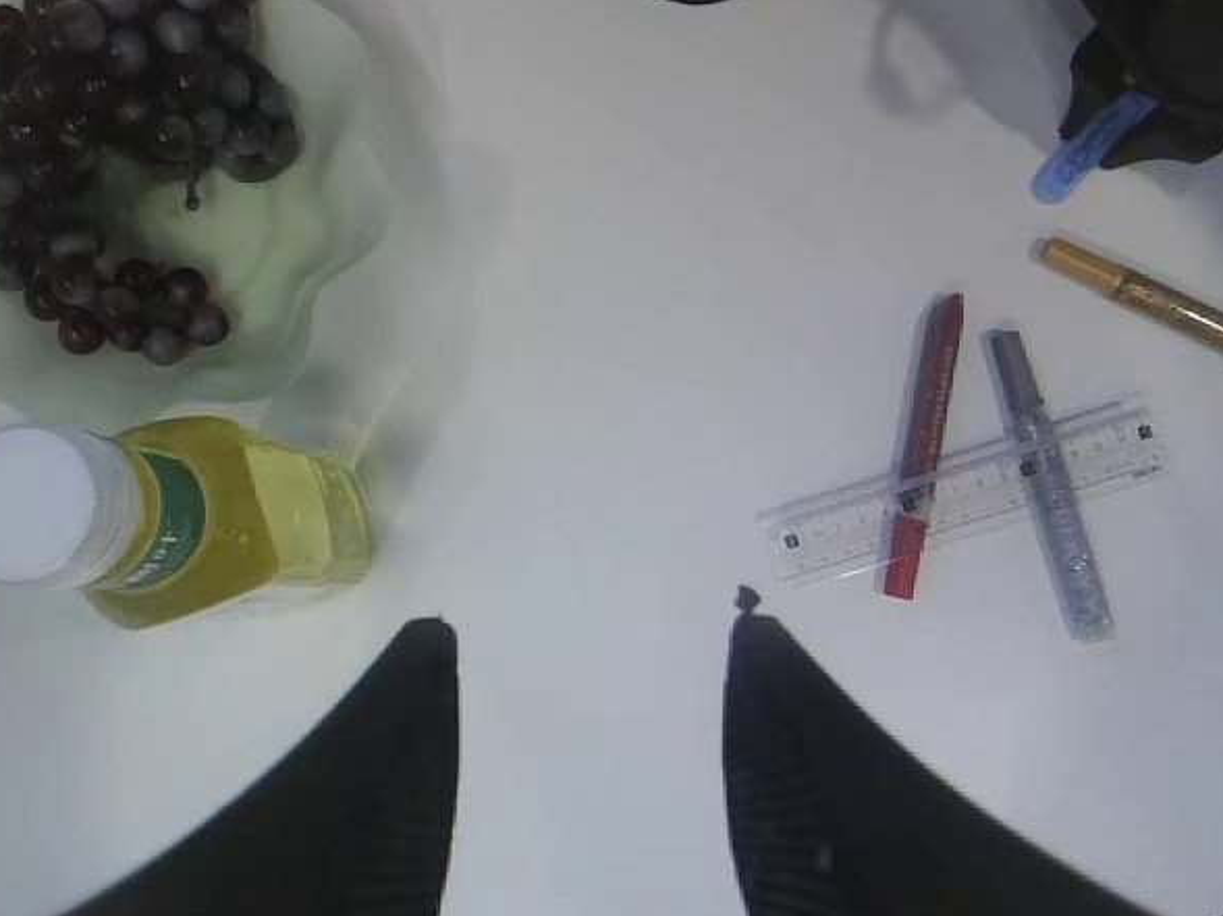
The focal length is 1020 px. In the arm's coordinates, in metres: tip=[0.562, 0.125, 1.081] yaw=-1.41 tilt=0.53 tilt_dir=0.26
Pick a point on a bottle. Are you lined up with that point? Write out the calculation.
Bottle: at (177, 518)
Going straight down, the gripper lands at: (622, 616)
Gap right in the image ~ -0.122 m
Gap up in the image ~ 0.030 m
Image right, in the arm's axes = (cos(yaw), sin(yaw)) = (cos(-1.41), sin(-1.41)) = (0.160, -0.987)
Image up, in the arm's axes = (-sin(yaw), cos(yaw)) = (0.987, 0.160)
Move = gap right * image right + gap up * image up = -0.122 * (0.160, -0.987) + 0.030 * (0.987, 0.160) = (0.010, 0.125) m
Goal = tip + move = (0.562, 0.125) + (0.010, 0.125) = (0.572, 0.250) m
Distance to move = sqrt(0.010**2 + 0.125**2) = 0.125 m
Lined up (within 0.02 m)? 0.125 >= 0.02, so no
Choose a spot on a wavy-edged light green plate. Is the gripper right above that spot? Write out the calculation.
Wavy-edged light green plate: at (277, 239)
Going straight down, the gripper lands at: (622, 616)
Gap right in the image ~ -0.157 m
Gap up in the image ~ 0.167 m
Image right, in the arm's axes = (cos(yaw), sin(yaw)) = (cos(-1.41), sin(-1.41)) = (0.160, -0.987)
Image up, in the arm's axes = (-sin(yaw), cos(yaw)) = (0.987, 0.160)
Move = gap right * image right + gap up * image up = -0.157 * (0.160, -0.987) + 0.167 * (0.987, 0.160) = (0.140, 0.182) m
Goal = tip + move = (0.562, 0.125) + (0.140, 0.182) = (0.702, 0.307) m
Distance to move = sqrt(0.140**2 + 0.182**2) = 0.230 m
Lined up (within 0.02 m)? 0.230 >= 0.02, so no
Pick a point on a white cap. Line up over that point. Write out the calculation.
White cap: at (42, 499)
Going straight down, the gripper lands at: (622, 616)
Gap right in the image ~ -0.136 m
Gap up in the image ~ 0.032 m
Image right, in the arm's axes = (cos(yaw), sin(yaw)) = (cos(-1.41), sin(-1.41)) = (0.160, -0.987)
Image up, in the arm's axes = (-sin(yaw), cos(yaw)) = (0.987, 0.160)
Move = gap right * image right + gap up * image up = -0.136 * (0.160, -0.987) + 0.032 * (0.987, 0.160) = (0.010, 0.139) m
Goal = tip + move = (0.562, 0.125) + (0.010, 0.139) = (0.572, 0.264) m
Distance to move = sqrt(0.010**2 + 0.139**2) = 0.139 m
Lined up before moving (within 0.02 m)? 0.139 >= 0.02, so no
